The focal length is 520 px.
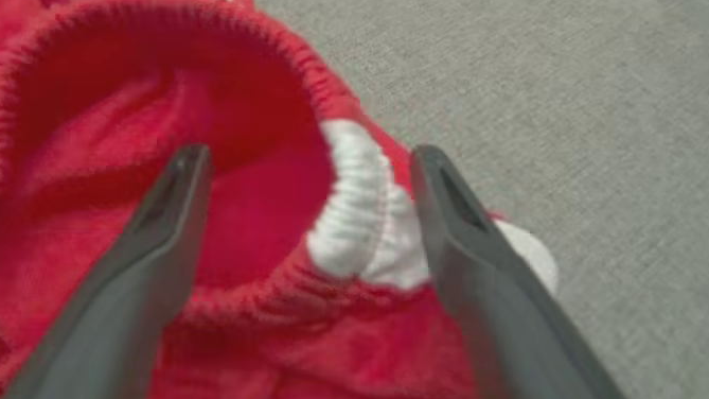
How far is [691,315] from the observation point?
137 millimetres

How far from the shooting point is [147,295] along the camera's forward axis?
0.240 feet

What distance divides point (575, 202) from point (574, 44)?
71mm

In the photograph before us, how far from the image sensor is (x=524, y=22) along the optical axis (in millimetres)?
195

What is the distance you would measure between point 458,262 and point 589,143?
10.4 cm

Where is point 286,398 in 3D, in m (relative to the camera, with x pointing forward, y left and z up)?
(0.115, 0.014, -0.041)

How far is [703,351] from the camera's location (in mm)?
132

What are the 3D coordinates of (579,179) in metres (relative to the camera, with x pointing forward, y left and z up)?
(0.156, -0.066, 0.006)

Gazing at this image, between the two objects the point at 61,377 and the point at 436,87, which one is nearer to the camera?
the point at 61,377

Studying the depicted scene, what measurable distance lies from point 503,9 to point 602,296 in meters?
0.116

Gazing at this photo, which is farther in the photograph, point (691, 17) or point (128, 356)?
point (691, 17)

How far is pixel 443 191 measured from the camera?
0.303 ft

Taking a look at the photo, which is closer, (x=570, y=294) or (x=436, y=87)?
(x=570, y=294)

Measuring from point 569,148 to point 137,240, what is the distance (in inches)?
5.18

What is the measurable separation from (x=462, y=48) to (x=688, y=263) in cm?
9.5

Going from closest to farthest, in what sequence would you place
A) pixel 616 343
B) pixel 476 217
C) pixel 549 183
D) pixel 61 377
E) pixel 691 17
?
pixel 61 377
pixel 476 217
pixel 616 343
pixel 549 183
pixel 691 17

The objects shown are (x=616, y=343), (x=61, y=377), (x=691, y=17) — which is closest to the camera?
(x=61, y=377)

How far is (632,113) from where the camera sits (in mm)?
173

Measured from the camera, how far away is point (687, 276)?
0.142 m

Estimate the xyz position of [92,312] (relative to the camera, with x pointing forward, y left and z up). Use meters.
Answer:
(0.067, 0.034, -0.015)

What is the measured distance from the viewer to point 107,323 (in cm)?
6.7

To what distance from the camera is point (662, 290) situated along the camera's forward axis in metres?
0.140

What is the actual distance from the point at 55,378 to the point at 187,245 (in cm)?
2.8
